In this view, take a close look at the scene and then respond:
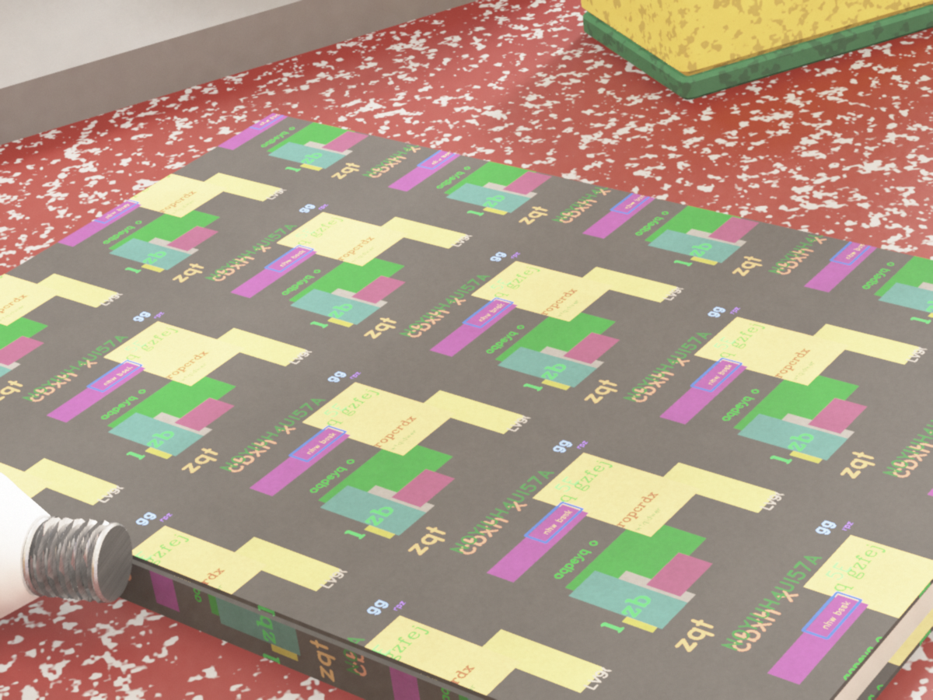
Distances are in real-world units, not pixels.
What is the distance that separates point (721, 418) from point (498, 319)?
0.059m

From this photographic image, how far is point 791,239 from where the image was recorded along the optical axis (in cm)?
44.2

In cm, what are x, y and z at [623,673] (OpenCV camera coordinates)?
(2.4, 5.0, 32.9)

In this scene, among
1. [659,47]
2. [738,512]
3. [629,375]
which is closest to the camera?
[738,512]

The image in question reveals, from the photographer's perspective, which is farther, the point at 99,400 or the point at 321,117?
the point at 321,117

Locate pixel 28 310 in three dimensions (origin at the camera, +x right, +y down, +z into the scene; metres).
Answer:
(-0.092, -0.008, 0.452)

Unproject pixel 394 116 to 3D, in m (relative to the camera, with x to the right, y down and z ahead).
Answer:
(-0.018, -0.059, 0.543)

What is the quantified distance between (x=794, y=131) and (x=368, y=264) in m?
0.118

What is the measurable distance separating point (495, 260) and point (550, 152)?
73 mm

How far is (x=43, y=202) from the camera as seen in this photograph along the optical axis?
522 mm

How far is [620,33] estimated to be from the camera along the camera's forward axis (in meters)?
0.557

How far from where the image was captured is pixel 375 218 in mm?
471

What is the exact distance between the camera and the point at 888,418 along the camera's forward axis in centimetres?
38.1

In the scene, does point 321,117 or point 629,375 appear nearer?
point 629,375

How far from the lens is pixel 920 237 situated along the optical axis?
18.02 inches

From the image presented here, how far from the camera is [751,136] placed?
0.509m

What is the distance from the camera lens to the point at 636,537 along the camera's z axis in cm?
35.9

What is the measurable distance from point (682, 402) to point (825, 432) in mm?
28

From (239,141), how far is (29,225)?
0.176 feet

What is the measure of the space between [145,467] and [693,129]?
18.2cm

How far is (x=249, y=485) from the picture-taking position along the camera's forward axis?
385mm

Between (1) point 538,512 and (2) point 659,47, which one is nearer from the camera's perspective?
(1) point 538,512

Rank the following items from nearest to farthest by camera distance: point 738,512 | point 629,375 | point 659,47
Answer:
point 738,512 < point 629,375 < point 659,47
